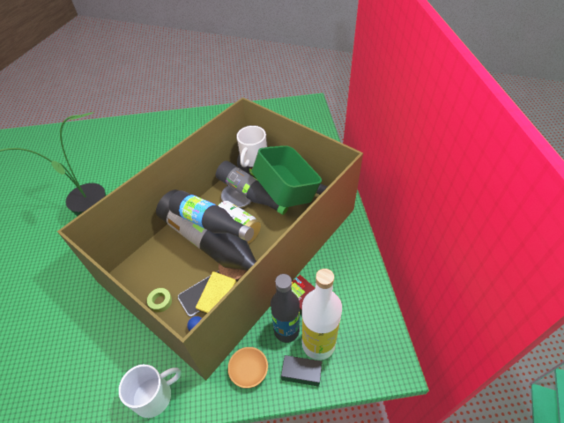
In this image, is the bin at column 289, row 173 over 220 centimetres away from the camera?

No

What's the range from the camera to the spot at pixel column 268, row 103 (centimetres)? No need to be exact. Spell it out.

One hundred forty-nine centimetres

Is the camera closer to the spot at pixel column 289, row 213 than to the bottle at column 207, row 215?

No

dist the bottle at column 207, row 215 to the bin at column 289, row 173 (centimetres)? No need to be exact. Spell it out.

Thirty-one centimetres

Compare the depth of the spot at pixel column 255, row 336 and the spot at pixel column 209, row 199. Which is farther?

The spot at pixel column 209, row 199

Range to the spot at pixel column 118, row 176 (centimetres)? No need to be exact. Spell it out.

One hundred twenty-seven centimetres

